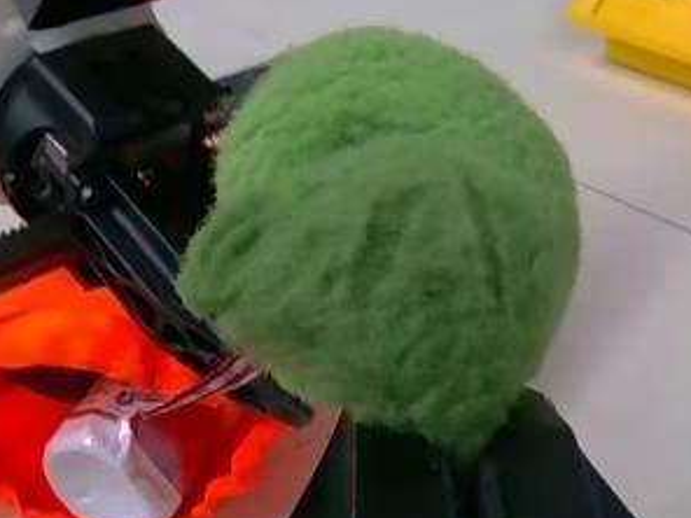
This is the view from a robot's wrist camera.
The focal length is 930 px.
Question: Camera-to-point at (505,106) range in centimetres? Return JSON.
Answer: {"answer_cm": 8.8}

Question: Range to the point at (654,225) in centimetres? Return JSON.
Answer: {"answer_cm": 35.9}

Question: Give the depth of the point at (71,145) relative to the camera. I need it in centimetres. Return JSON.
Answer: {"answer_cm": 20.5}

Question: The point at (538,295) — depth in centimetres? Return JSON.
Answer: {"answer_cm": 7.5}

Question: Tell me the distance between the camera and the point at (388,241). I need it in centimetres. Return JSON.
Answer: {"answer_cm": 7.3}

